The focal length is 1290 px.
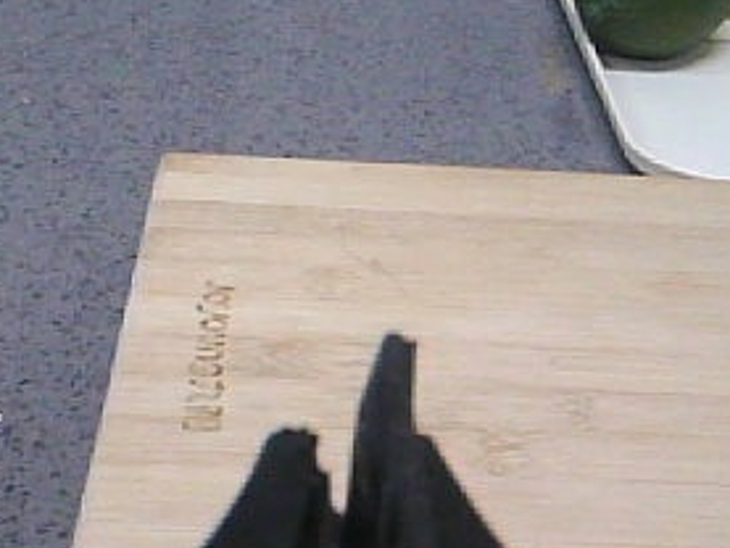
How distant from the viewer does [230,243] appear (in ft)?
1.360

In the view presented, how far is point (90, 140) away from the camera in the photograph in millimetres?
503

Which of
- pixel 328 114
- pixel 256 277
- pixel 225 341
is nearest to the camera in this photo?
pixel 225 341

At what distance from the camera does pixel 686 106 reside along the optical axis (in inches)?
22.35

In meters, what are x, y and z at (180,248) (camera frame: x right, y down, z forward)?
(-0.059, -0.008, 0.411)

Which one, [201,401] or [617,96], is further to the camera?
[617,96]

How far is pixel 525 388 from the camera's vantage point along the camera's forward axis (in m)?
0.363

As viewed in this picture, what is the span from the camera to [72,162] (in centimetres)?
48.8

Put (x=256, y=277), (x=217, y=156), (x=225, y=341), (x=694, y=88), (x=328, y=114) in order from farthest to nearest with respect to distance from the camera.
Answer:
(x=694, y=88) → (x=328, y=114) → (x=217, y=156) → (x=256, y=277) → (x=225, y=341)

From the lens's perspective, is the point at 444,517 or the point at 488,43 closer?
the point at 444,517

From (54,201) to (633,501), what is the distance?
0.238 metres

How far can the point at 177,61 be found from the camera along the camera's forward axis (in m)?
0.571

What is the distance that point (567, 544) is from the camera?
314mm

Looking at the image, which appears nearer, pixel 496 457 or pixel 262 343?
pixel 496 457

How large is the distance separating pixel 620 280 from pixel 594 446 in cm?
8.4

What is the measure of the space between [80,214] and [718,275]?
219 mm

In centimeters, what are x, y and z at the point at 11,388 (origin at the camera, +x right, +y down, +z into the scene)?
(-10.1, 3.3, 37.2)

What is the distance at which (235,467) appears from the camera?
32.6cm

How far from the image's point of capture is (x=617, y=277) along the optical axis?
1.363 ft

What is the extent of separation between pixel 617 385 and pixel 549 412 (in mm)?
25

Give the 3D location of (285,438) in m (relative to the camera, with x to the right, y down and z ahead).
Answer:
(-0.007, 0.015, 0.121)

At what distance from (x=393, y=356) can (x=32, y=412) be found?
25.0 centimetres

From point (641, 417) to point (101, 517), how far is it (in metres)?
0.147
